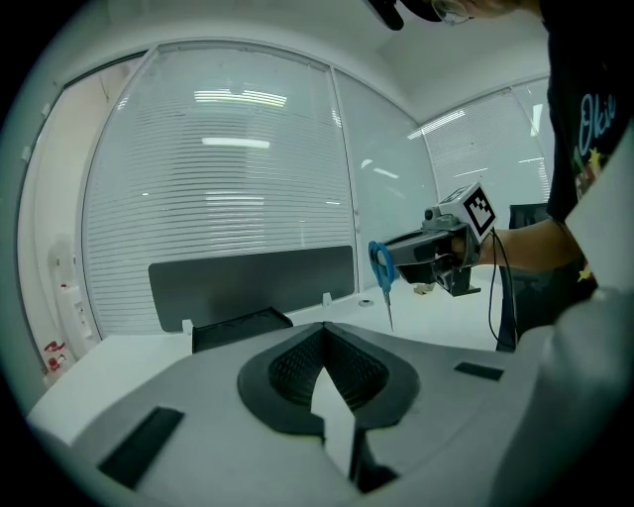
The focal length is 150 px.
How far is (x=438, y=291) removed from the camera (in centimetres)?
60.9

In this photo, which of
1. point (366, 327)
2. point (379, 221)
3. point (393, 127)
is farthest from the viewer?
point (393, 127)

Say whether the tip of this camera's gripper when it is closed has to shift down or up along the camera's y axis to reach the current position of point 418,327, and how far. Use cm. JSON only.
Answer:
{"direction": "down", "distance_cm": 18.6}

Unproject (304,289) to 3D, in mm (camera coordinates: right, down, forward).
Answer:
(-63, 157, 582)

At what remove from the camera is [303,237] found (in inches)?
24.46

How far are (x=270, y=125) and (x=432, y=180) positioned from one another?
5.419 feet

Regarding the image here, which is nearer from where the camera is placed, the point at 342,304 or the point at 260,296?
the point at 260,296

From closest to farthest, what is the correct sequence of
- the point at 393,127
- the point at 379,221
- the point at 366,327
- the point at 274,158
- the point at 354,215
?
the point at 366,327 → the point at 274,158 → the point at 354,215 → the point at 379,221 → the point at 393,127

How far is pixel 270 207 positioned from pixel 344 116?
75.2 centimetres

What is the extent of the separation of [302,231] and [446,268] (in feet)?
1.705

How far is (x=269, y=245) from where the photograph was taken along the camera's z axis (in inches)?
21.81

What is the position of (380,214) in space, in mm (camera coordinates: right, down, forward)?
(362, -216, 848)

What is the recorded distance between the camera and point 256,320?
0.385m

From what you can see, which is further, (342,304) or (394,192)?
(394,192)

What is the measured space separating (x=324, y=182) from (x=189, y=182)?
21.95 inches

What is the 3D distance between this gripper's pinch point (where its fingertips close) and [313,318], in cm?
46.0

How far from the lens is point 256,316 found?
1.340 feet

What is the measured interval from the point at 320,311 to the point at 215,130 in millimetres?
860

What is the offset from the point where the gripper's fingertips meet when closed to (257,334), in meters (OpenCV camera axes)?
(-0.163, 0.152, 0.210)

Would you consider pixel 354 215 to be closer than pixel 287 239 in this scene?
No

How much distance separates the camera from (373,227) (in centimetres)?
81.5

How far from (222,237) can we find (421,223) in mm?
1376

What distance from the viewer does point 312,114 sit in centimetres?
63.7

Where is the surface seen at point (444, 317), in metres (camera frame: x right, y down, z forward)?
(0.422, 0.230, 0.399)

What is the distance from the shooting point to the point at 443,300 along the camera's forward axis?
0.513 m

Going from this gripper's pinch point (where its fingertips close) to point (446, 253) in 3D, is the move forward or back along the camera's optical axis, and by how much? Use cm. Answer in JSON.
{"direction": "forward", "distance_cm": 6.0}

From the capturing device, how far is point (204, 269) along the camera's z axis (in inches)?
16.06
